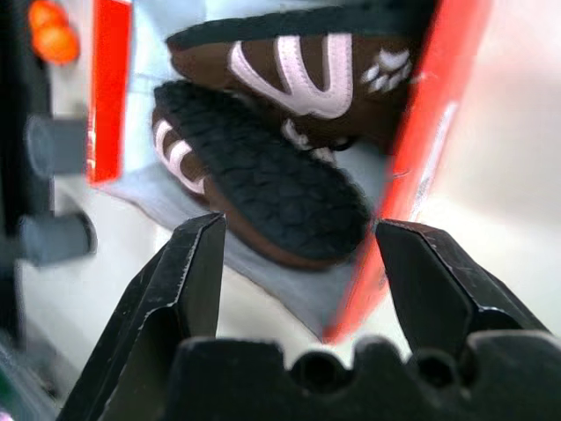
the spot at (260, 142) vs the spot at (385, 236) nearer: the spot at (385, 236)
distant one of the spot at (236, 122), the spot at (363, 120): the spot at (236, 122)
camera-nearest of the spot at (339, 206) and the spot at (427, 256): the spot at (427, 256)
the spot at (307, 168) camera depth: 19.2 cm
